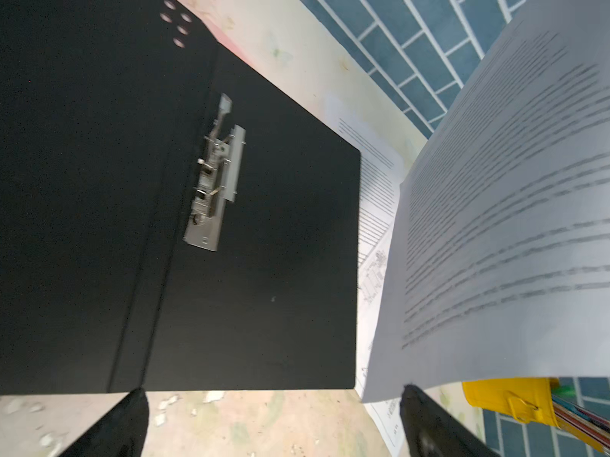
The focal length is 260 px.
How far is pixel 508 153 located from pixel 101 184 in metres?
0.252

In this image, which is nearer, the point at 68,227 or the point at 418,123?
the point at 68,227

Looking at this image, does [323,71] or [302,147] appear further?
[323,71]

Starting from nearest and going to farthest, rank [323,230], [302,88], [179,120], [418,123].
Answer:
[179,120], [323,230], [302,88], [418,123]

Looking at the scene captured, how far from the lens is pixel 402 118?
0.567 metres

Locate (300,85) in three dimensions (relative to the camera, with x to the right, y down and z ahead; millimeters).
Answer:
(-9, -175, 352)

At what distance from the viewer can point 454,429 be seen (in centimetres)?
7.1

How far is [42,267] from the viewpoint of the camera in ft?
0.431

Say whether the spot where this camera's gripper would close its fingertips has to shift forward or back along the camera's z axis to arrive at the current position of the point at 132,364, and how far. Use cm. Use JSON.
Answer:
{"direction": "forward", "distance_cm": 6.5}

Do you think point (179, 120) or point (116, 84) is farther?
point (179, 120)

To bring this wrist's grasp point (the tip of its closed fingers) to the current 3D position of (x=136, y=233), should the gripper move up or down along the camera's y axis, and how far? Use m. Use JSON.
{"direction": "up", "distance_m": 0.054}

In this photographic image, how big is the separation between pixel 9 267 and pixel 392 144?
1.731ft

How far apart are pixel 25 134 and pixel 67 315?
10.7cm

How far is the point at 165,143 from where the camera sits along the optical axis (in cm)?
20.2

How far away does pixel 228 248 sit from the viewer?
223 mm

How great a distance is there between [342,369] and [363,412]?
2.45 inches

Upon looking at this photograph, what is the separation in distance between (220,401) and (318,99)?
357 millimetres

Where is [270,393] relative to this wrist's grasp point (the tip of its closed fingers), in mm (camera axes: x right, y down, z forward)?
(-20, 86, 137)

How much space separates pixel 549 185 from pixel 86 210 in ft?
0.827

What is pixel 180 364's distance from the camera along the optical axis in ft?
0.576

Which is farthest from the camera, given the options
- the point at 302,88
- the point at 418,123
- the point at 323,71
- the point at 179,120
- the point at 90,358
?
the point at 418,123

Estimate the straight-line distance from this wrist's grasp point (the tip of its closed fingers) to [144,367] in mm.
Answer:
126

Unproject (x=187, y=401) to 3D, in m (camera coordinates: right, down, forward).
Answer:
(-0.090, 0.123, 0.176)

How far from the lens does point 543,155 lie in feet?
0.461

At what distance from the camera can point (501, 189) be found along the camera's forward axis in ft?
0.495

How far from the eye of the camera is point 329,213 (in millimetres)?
332

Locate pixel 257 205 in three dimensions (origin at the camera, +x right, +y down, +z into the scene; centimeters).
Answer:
(-5.0, -2.1, 25.6)
